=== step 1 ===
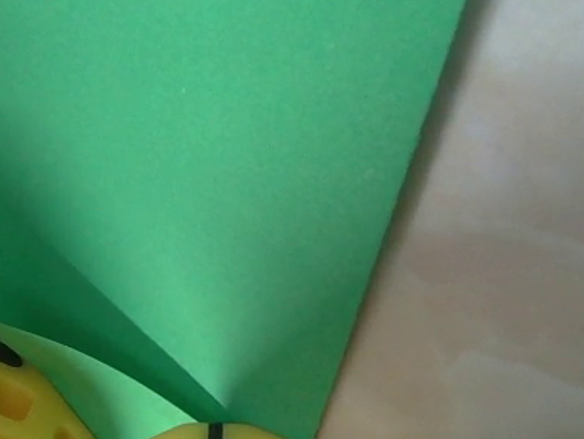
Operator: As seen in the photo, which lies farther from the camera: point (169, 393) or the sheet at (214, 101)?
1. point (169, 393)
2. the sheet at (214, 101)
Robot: 1
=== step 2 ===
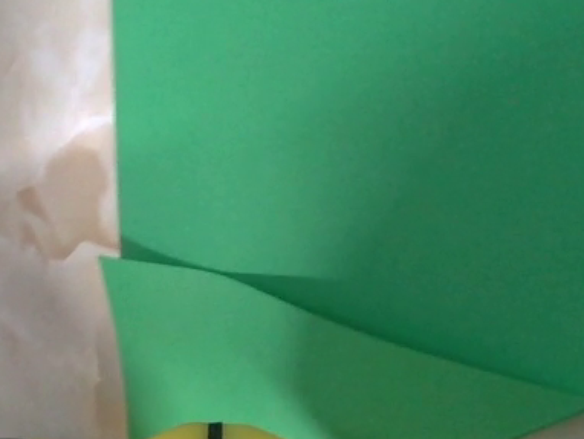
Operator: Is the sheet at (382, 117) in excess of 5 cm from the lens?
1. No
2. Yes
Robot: 2
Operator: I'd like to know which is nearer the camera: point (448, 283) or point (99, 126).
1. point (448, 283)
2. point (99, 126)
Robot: 1
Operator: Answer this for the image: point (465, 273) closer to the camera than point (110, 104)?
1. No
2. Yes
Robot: 2
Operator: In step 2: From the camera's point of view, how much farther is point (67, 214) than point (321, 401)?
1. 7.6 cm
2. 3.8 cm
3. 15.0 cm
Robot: 2
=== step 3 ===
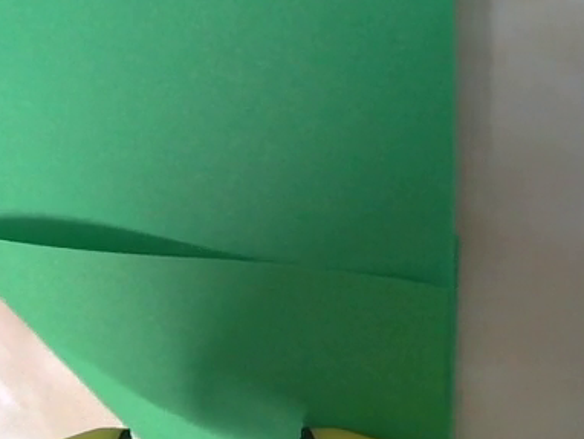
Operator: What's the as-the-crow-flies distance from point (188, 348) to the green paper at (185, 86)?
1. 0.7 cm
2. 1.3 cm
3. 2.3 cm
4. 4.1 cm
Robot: 4
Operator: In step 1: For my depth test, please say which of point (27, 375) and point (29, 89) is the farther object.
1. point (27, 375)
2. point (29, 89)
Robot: 1
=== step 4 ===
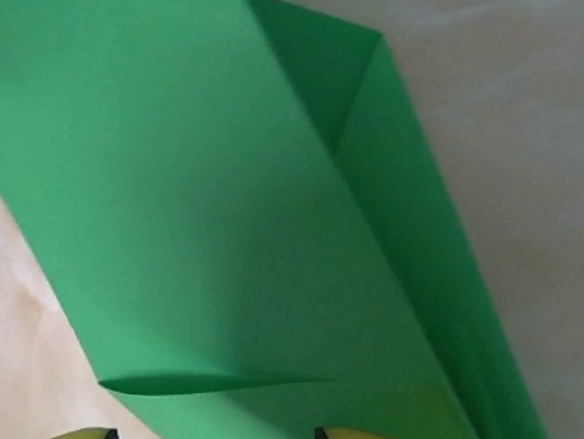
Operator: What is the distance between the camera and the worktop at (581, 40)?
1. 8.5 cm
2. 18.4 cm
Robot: 1
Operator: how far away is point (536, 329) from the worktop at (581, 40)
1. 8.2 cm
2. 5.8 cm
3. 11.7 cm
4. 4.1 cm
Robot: 4
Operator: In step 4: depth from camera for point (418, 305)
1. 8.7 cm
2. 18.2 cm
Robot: 1
